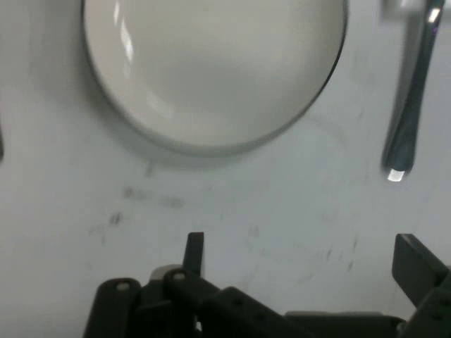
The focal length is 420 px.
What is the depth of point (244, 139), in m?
0.306
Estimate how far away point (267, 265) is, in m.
0.326
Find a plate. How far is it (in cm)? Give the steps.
Location: (211, 63)
Edges: (97, 78), (328, 78)
Span in the image = 328 - 97 = 231 px
True span ≈ 16.3 cm
Distance = focal length * true span / span in the image = 420 * 16.3 / 231 = 29.6 cm
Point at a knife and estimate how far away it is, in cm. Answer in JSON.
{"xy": [403, 141], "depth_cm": 32.1}
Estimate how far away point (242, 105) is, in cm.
31.6
